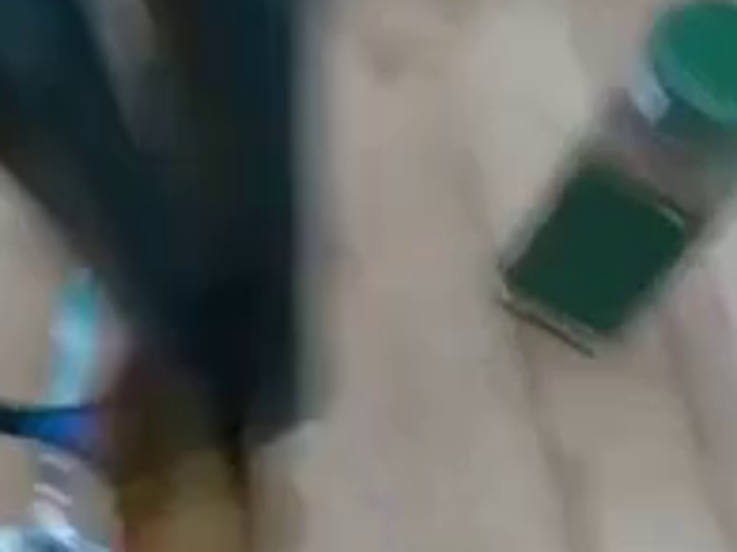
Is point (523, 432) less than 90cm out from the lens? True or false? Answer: true
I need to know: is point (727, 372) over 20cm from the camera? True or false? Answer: true
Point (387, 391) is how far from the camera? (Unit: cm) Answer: 38.5cm
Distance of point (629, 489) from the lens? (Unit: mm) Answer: 387mm
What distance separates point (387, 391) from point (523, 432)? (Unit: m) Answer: 0.043m
